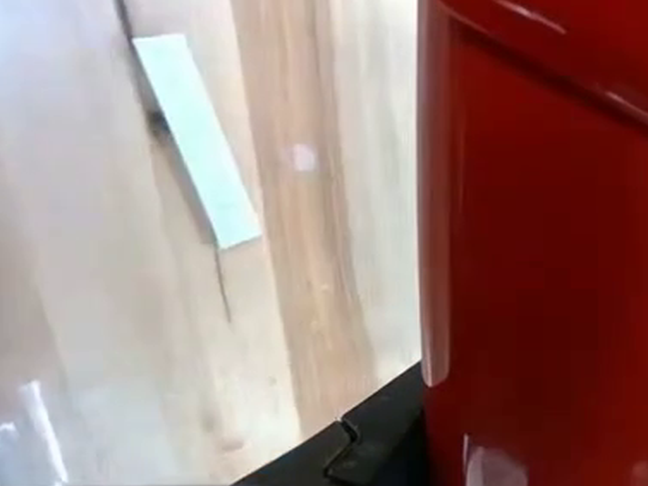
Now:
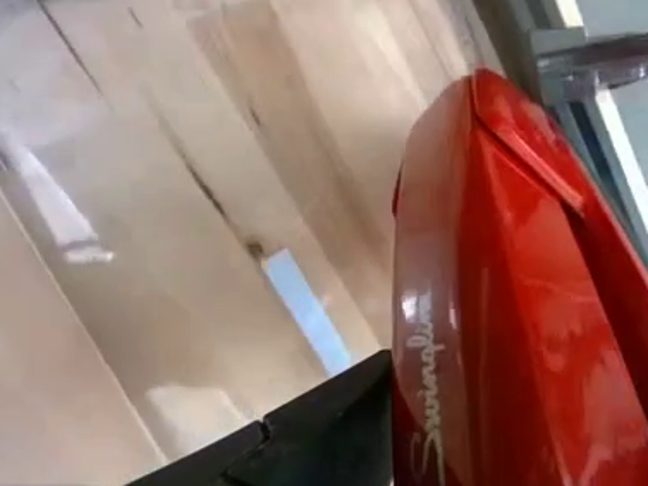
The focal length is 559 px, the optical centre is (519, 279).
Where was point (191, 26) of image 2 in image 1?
out of view
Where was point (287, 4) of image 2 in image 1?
out of view
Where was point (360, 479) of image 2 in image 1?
on the gripper
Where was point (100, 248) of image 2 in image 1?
out of view
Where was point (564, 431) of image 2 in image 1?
moved
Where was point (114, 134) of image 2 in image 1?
out of view
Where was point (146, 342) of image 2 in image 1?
out of view
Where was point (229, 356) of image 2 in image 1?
[60, 271]
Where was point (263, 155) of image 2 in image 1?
[240, 21]
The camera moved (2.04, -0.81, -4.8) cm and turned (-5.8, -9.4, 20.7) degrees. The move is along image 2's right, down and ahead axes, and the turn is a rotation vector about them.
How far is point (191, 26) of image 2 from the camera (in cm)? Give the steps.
In image 1: out of view, so can't triangulate
Depth by eye ≈ 15.9 cm
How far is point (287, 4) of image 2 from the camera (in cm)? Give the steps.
In image 1: out of view, so can't triangulate
Depth by eye ≈ 17.3 cm
